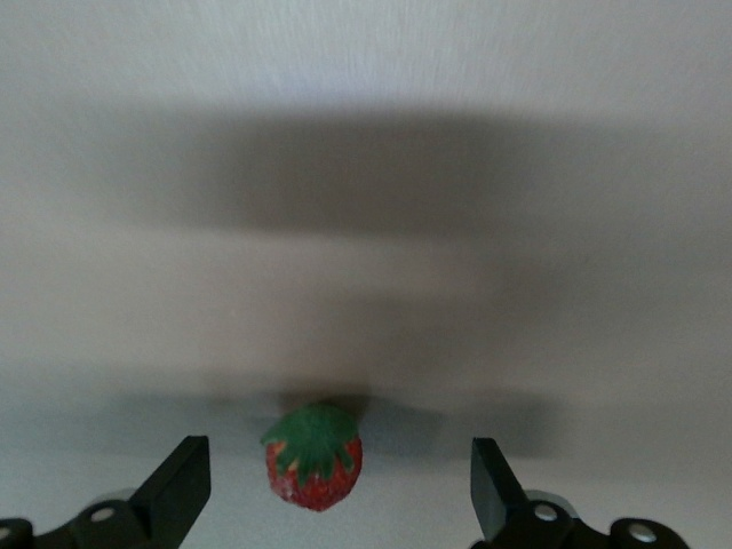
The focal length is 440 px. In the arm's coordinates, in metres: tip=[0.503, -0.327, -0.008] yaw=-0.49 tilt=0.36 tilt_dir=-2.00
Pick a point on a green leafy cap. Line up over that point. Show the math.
Green leafy cap: at (312, 467)
Spot straight below the gripper: (341, 447)
Offset right in the picture ≈ -0.008 m
Offset up in the picture ≈ 0.016 m (as if seen from straight overhead; perspective puts the point's pixel below the landing spot)
Picture right, in the arm's axes = (cos(yaw), sin(yaw)) = (cos(-0.49), sin(-0.49)) = (0.882, -0.471)
Picture up, in the arm's axes = (-sin(yaw), cos(yaw)) = (0.471, 0.882)
Move = offset right × picture right + offset up × picture up = -0.008 × (0.882, -0.471) + 0.016 × (0.471, 0.882) = (0.000, 0.018) m
Goal = tip + move = (0.503, -0.327) + (0.000, 0.018) = (0.503, -0.309) m
Length of the move = √(0.000² + 0.018²) = 0.018 m
Lined up to begin with (within 0.02 m)? 0.018 < 0.02, so yes
